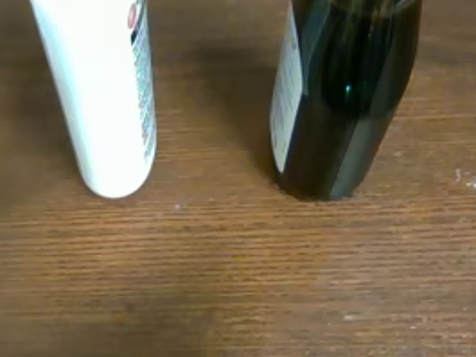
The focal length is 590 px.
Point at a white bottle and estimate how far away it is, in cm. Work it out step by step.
Location: (96, 42)
Edge pixels: (41, 42), (148, 28)
Size in the image = √((148 − 41)² + (42 − 28)²) = 108 px
True size ≈ 2.9 cm
Distance from the camera = focal length × true size ÷ size in the image = 590 × 2.9 ÷ 108 = 15.8 cm
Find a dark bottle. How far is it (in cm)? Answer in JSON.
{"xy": [347, 85], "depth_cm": 16.0}
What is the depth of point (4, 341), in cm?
19.2
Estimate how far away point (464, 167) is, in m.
0.214
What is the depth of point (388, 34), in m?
0.150
